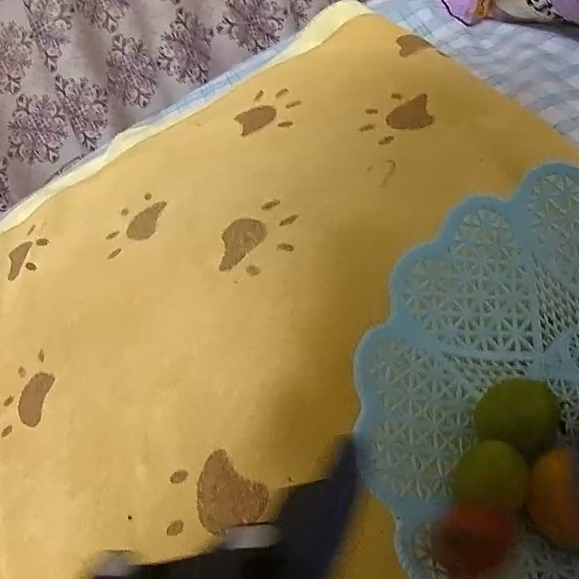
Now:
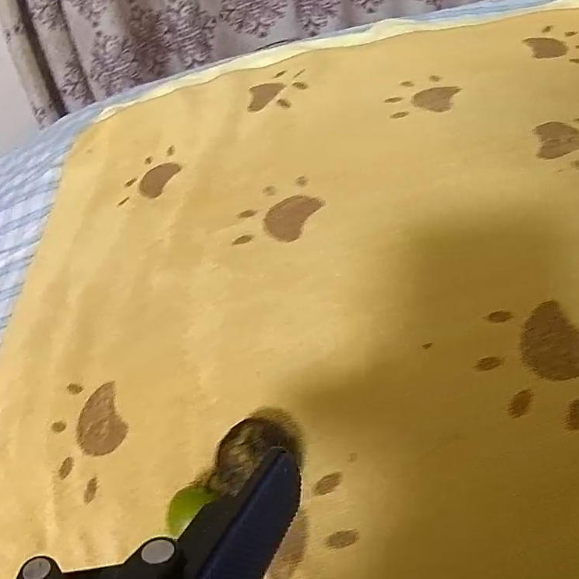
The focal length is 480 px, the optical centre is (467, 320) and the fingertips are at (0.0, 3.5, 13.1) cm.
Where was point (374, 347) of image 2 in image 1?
[92, 527]
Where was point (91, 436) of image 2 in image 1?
out of view
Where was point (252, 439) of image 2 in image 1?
out of view
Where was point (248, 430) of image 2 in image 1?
out of view
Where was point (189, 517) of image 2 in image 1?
out of view
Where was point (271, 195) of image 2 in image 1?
[22, 376]
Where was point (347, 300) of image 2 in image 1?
[73, 480]
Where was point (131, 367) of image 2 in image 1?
out of view
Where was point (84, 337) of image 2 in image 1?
out of view
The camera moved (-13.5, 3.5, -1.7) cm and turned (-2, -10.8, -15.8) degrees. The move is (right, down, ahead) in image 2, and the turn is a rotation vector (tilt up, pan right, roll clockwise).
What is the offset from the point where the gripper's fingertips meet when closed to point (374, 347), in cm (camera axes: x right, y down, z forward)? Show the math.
In image 1: (92, 527)
Lens distortion: too large to triangulate
Estimated depth ≈ 23.4 cm
Right of the camera = (x − centre x) × depth ÷ focal length = (374 − 467) × 23.4 ÷ 480 = -4.5 cm
Down from the camera = (y − centre y) × depth ÷ focal length = (347 − 320) × 23.4 ÷ 480 = 1.3 cm
Offset = (right, down, depth) − fingertips = (-4.5, 1.3, 23.4) − (0.0, 3.5, 13.1) = (-4.5, -2.2, 10.3) cm
Would the fingertips close on that exact spot? no
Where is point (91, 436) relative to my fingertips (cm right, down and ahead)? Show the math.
In image 1: out of view, so can't triangulate
Estimated depth ≈ 19.7 cm
Right of the camera ≈ -20.5 cm
Down from the camera ≈ 6.3 cm
Offset = (right, down, depth) − fingertips = (-20.5, 6.3, 19.7) − (0.0, 3.5, 13.1) = (-20.5, 2.8, 6.6) cm
Would the fingertips close on that exact spot? no
